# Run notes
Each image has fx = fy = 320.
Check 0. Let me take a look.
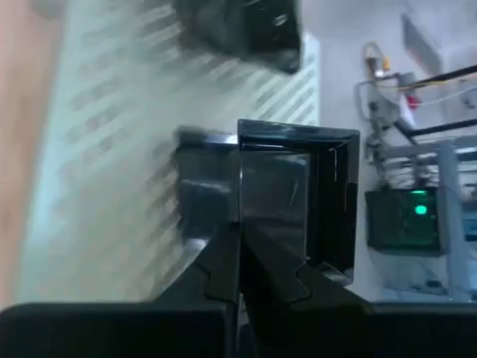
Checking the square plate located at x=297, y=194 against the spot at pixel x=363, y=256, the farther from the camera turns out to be the spot at pixel x=363, y=256.
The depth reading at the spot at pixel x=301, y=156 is 6 inches.
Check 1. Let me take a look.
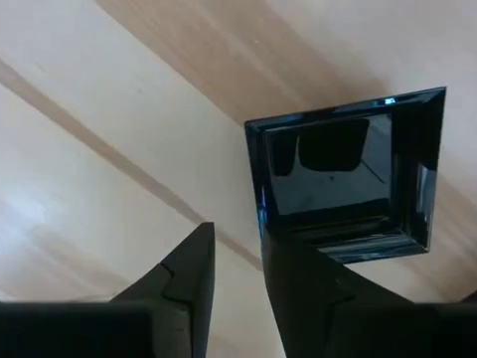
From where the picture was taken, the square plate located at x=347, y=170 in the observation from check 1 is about 5 inches away.
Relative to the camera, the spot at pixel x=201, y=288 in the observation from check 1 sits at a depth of 3 inches.
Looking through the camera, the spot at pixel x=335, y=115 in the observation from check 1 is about 4 inches away.
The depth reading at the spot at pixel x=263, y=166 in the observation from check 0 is 5 inches.
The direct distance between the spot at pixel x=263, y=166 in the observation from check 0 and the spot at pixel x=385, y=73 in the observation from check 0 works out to 145 inches.
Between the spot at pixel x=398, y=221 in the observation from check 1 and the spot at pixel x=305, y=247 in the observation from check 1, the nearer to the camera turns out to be the spot at pixel x=305, y=247 in the observation from check 1.
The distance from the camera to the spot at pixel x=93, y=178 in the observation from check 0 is 6 inches.
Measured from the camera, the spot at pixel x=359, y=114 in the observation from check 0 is 113 inches away.
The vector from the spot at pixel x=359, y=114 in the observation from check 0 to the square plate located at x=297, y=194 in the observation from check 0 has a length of 117 inches.
